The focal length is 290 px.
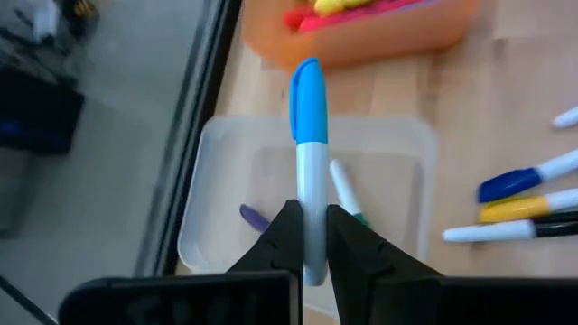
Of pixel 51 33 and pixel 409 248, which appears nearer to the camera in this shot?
pixel 409 248

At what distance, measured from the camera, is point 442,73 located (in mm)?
237

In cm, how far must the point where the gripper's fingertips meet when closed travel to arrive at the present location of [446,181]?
15.3

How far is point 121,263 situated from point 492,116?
1795mm

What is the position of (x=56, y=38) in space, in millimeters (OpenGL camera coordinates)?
(-2105, 1136, -2589)

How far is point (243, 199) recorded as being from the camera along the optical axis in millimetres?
300

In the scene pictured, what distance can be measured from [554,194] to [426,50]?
5.50 inches

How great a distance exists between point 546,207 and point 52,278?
2524 mm

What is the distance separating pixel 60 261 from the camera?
1.89 m

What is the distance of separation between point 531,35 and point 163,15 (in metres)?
2.21

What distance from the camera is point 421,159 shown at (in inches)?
9.07

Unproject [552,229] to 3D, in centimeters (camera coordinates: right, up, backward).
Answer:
(16.2, -4.0, -18.0)

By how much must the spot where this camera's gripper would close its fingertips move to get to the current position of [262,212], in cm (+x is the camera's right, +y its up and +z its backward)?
(-3.9, -2.7, -17.7)

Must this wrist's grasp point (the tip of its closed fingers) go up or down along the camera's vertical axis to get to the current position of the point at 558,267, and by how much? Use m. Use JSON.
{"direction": "down", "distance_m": 0.045}

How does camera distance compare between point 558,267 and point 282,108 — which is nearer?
point 558,267

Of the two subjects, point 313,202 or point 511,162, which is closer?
point 313,202

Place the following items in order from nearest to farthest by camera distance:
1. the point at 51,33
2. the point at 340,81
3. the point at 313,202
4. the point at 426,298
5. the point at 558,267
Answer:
the point at 426,298, the point at 313,202, the point at 558,267, the point at 340,81, the point at 51,33

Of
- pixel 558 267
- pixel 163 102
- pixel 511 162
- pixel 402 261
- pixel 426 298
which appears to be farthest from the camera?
pixel 163 102

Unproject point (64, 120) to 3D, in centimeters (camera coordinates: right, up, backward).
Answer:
(-185.7, 36.5, -236.7)

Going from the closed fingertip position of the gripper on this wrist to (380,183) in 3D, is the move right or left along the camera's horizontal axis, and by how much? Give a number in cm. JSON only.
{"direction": "right", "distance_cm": 6.3}

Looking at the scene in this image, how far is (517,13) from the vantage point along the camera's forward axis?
0.22 metres

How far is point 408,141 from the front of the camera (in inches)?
9.37

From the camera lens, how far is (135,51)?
2018 millimetres

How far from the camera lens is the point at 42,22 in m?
2.53

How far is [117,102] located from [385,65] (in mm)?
2167

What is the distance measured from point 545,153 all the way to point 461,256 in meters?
0.09

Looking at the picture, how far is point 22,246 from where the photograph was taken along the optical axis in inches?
85.75
